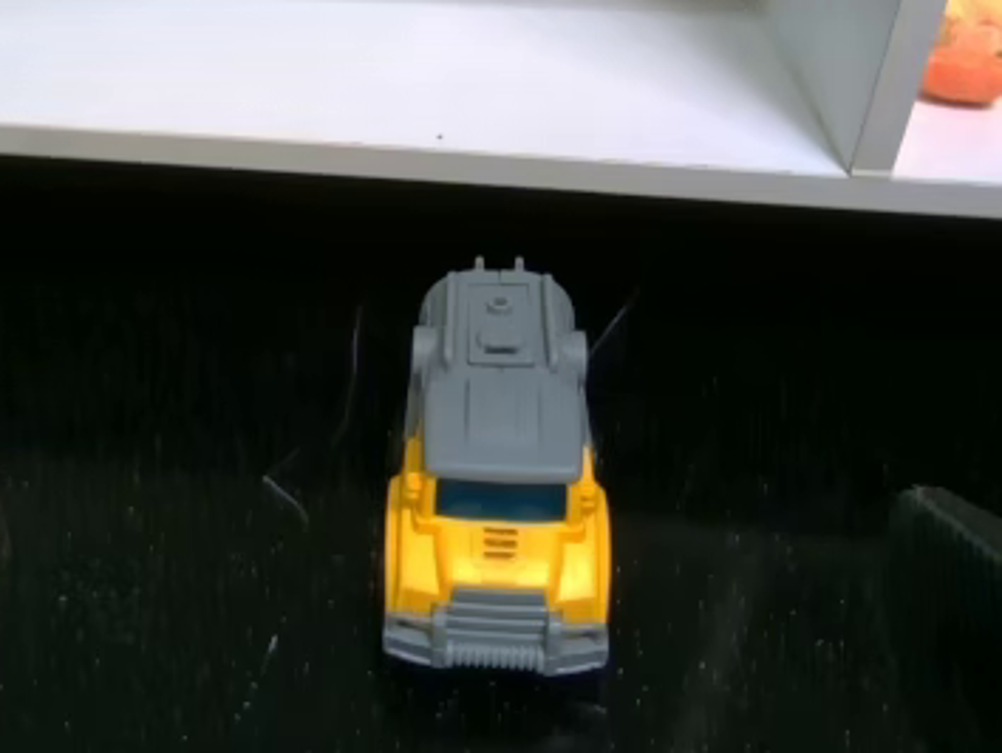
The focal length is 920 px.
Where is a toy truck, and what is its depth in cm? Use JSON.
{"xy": [499, 505], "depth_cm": 22.2}
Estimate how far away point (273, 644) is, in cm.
25.3
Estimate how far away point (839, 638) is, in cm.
25.2
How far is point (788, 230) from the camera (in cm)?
42.6
